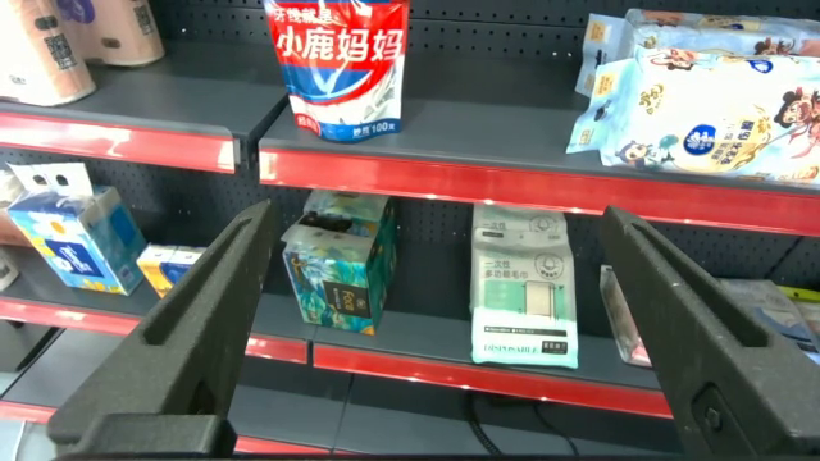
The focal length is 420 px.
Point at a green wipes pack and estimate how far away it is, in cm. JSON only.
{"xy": [522, 295], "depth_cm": 69.1}
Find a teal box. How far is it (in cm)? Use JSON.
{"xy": [83, 234], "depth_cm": 66.1}
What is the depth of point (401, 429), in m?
0.92
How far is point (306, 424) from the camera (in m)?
0.92
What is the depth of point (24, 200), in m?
0.67
